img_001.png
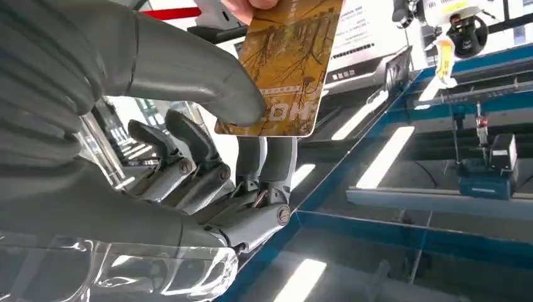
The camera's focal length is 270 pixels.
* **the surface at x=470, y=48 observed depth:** 1.66 m
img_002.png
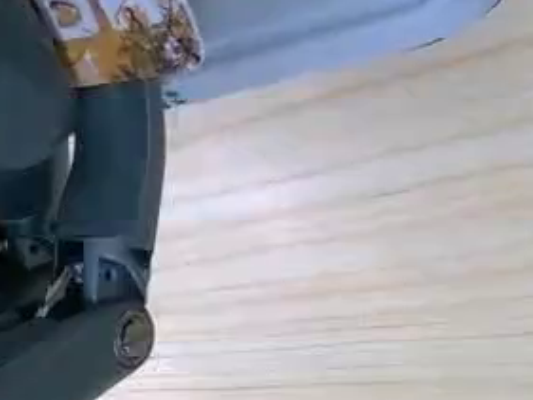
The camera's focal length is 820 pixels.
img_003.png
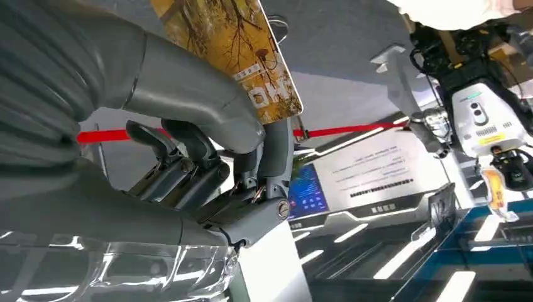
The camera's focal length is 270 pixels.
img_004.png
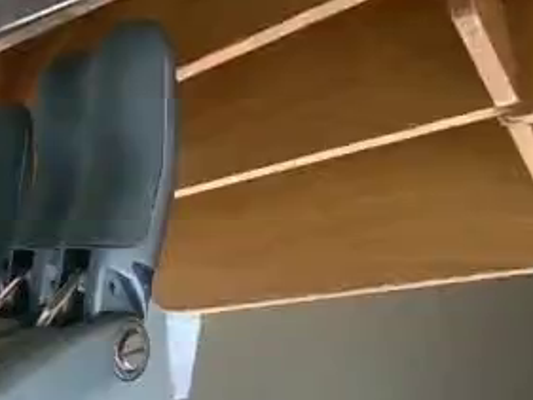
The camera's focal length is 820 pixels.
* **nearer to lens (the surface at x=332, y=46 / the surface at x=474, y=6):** the surface at x=474, y=6
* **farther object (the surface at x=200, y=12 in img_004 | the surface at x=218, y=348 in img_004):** the surface at x=218, y=348 in img_004
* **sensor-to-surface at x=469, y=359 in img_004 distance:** 0.26 m
